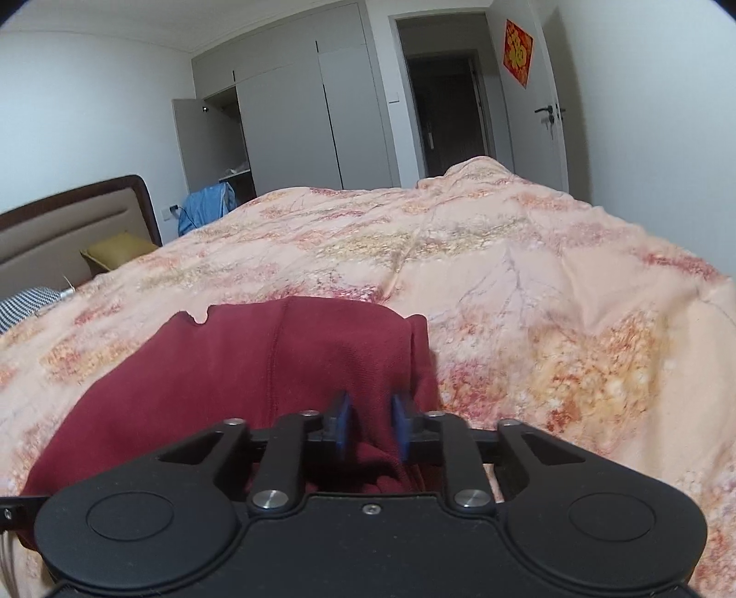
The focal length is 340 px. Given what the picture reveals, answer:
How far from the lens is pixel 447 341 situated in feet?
0.824

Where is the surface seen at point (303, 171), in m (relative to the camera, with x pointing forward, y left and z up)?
(2.761, 0.597, 1.258)

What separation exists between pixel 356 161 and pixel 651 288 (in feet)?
9.156

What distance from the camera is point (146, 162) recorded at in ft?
6.919

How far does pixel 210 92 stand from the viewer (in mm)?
2535

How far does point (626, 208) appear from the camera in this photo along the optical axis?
5.302 feet

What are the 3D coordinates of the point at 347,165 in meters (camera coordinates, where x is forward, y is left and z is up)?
(2.698, 0.216, 1.275)

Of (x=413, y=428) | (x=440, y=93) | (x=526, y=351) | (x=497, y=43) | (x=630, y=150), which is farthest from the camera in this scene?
(x=440, y=93)

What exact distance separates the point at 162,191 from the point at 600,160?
129.72 inches

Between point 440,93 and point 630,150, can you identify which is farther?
point 440,93

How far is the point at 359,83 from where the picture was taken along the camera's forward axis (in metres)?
2.377

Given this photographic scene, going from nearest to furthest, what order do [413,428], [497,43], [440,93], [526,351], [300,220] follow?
1. [413,428]
2. [526,351]
3. [300,220]
4. [497,43]
5. [440,93]

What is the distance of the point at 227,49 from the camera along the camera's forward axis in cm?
232.3

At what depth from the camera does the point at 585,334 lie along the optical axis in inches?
8.94

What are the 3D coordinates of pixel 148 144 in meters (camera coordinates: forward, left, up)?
(2.096, 1.818, 1.399)

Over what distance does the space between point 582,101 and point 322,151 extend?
6.958 feet

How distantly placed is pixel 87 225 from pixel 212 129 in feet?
6.357

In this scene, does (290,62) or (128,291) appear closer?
(128,291)

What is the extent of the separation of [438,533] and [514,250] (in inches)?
15.45

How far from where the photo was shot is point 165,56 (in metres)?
2.033

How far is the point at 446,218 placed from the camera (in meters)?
0.592

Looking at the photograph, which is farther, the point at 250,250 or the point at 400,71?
the point at 400,71

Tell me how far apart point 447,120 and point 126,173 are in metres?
3.568
